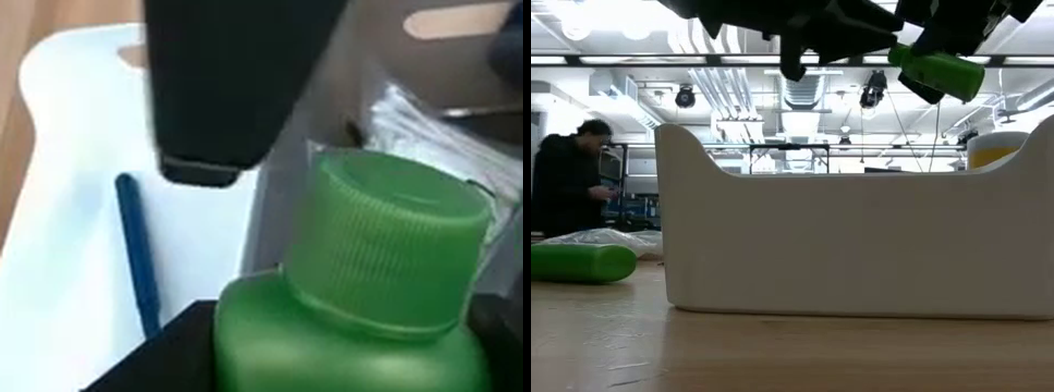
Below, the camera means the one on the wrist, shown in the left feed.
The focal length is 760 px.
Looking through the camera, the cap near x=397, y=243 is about 8.4 cm away.
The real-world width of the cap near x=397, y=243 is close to 2.2 cm.
